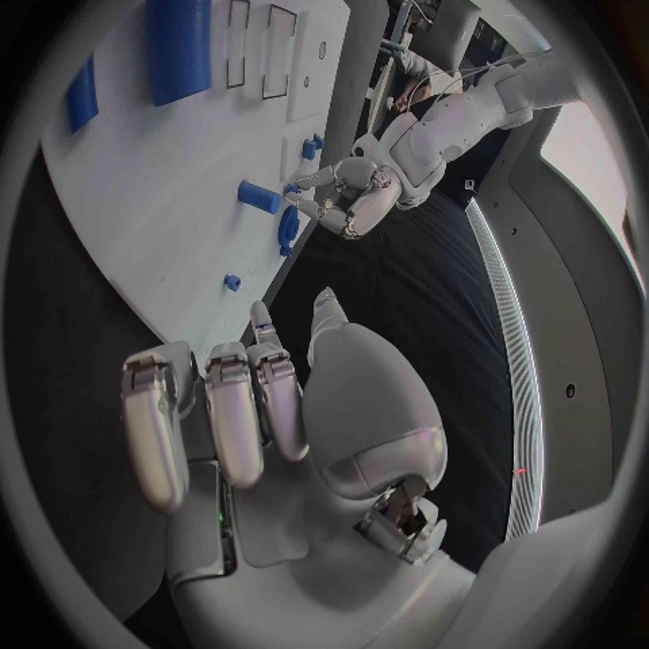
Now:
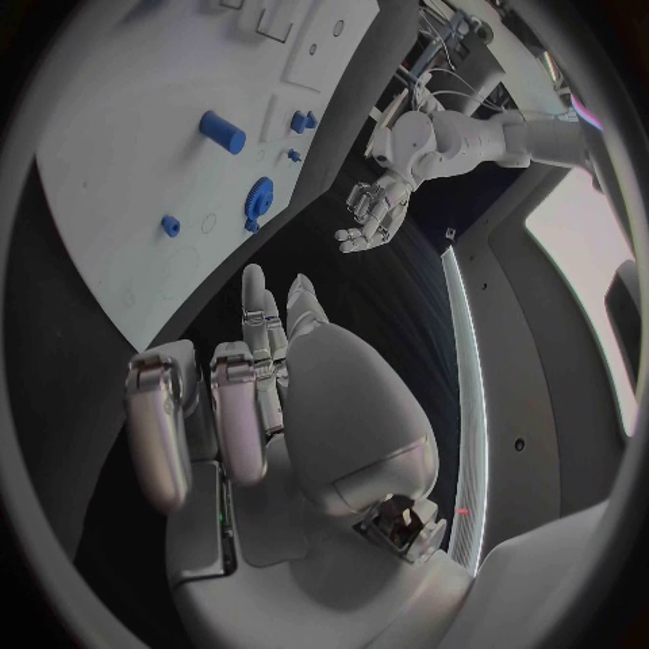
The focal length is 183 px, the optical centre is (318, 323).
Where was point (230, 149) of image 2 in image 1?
[271, 211]
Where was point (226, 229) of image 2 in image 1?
[266, 262]
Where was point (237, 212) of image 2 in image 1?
[273, 245]
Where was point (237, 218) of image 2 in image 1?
[273, 250]
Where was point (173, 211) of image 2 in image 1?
[231, 270]
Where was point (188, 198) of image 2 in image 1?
[239, 254]
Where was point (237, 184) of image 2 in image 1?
[270, 224]
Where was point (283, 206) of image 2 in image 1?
[306, 223]
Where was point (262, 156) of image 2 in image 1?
[285, 191]
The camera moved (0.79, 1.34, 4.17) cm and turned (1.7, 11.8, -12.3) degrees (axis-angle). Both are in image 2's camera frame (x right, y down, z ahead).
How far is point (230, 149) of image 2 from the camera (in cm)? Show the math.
Match in image 1: (271, 211)
Lens distortion: too large to triangulate
Depth by eye: about 9.6 cm
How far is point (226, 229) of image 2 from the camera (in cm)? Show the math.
Match in image 1: (266, 262)
Lens distortion: too large to triangulate
Depth by eye: about 22.9 cm
